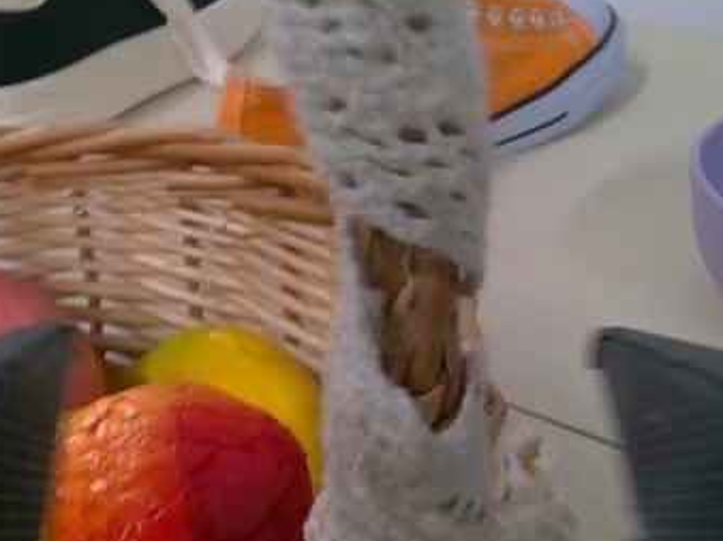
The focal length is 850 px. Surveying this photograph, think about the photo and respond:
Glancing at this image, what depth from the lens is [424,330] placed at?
3.42 inches

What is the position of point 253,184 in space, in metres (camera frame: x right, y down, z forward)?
(-0.029, -0.022, 0.221)

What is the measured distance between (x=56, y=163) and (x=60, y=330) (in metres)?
0.153

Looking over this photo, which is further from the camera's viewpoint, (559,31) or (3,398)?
(559,31)

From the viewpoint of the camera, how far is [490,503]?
0.098 meters

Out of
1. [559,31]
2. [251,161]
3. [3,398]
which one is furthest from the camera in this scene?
[559,31]

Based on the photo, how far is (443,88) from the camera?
3.18 inches

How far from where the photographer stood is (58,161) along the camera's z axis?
0.758 feet

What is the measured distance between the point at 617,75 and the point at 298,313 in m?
0.305

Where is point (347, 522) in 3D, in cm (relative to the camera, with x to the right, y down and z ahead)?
(-0.2, 2.7, 9.0)

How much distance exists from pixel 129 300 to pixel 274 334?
5.1 centimetres

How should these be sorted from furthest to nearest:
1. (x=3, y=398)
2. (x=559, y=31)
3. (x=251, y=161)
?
(x=559, y=31) → (x=251, y=161) → (x=3, y=398)

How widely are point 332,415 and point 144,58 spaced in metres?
0.455

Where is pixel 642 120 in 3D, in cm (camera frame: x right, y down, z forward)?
(13.3, -7.1, 42.9)

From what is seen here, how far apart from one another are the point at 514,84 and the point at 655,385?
0.366 metres

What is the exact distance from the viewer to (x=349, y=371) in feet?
0.286

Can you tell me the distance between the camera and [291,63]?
8.0 centimetres

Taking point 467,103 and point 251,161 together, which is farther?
point 251,161

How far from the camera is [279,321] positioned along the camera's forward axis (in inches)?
8.92

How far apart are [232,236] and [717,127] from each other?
0.666ft

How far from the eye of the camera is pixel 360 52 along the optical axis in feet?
0.256

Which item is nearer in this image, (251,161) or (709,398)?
(709,398)

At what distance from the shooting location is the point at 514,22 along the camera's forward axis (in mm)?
446
